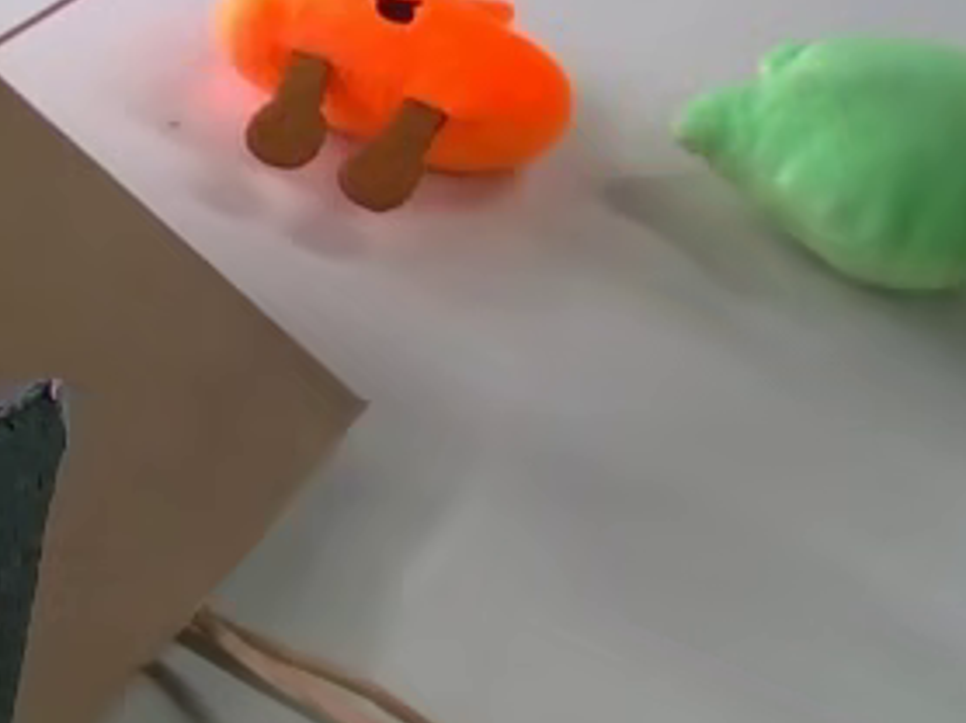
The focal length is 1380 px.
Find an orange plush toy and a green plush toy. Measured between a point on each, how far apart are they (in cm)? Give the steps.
Orange plush toy: at (408, 64), depth ≈ 33.9 cm
Green plush toy: at (901, 154), depth ≈ 34.3 cm
Offset in the image plane ≈ 12.6 cm
Depth offset = 34.3 - 33.9 = 0.4 cm
Straight-line distance = √(offset in the image plane² + depth offset²) = √(12.6² + 0.4²) = 12.6 cm
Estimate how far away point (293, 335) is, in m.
0.315
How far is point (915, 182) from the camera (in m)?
0.342
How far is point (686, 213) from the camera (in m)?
0.381
